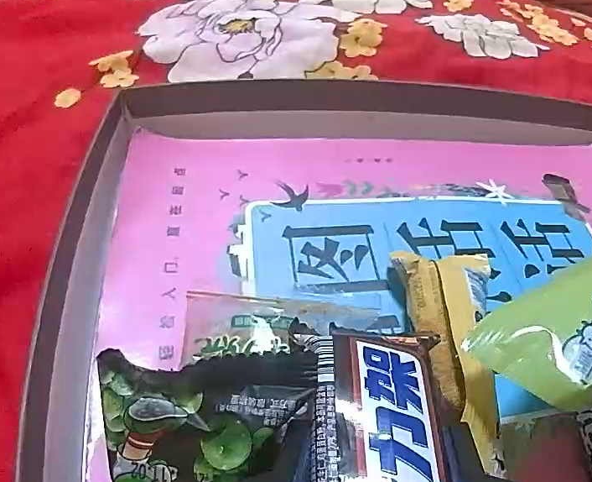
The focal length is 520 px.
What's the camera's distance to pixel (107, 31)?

14.2 in from the camera.

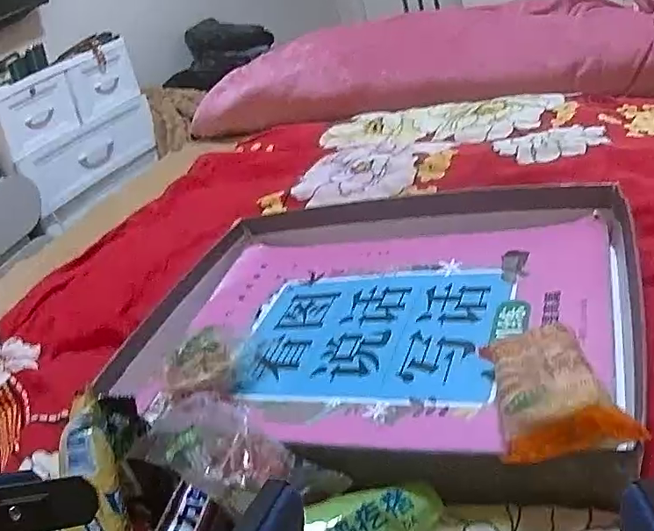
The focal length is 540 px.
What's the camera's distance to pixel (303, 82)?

32.6 in from the camera.

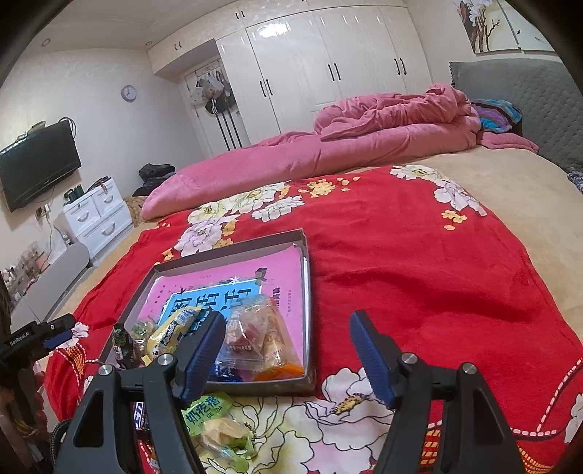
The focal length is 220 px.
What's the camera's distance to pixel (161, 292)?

13.9 in from the camera.

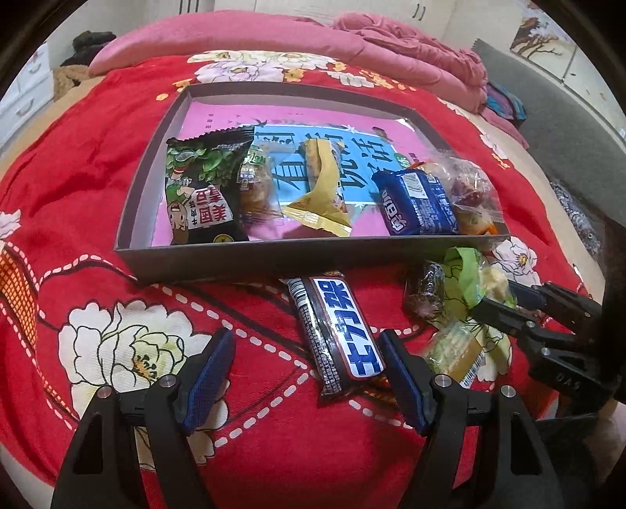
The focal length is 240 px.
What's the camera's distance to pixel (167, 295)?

4.5 in from the camera.

